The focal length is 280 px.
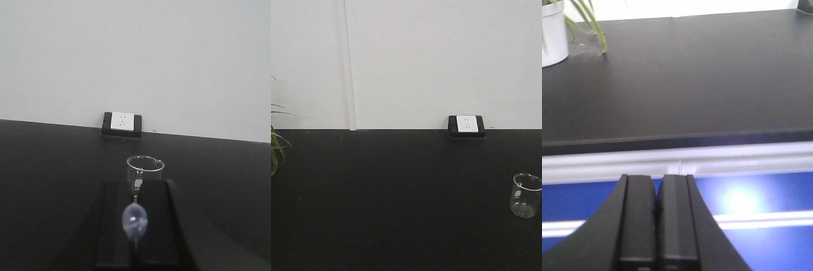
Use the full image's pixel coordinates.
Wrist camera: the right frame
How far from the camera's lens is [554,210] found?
0.437 metres

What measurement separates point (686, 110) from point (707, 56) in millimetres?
249

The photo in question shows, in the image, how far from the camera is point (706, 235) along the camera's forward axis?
0.272ft

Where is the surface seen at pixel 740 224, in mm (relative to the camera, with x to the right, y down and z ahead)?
(106, 152, 493)

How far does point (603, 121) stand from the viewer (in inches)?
15.99

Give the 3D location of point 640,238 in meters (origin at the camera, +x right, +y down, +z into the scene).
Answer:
(-0.011, 0.031, 0.084)

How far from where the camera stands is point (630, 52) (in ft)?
2.203

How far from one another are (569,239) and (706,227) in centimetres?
4.0

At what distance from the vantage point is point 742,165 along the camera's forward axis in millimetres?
400

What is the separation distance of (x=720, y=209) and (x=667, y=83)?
238 millimetres

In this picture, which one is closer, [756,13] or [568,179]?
[568,179]

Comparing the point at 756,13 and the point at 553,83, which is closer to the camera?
the point at 553,83

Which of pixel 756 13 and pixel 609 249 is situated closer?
pixel 609 249

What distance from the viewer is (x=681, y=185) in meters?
0.110

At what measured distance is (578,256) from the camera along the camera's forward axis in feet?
0.228

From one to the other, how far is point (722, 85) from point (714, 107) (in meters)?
0.085

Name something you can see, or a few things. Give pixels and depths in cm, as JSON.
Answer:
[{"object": "bench", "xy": [711, 85], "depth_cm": 49.6}]

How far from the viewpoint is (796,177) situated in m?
0.436
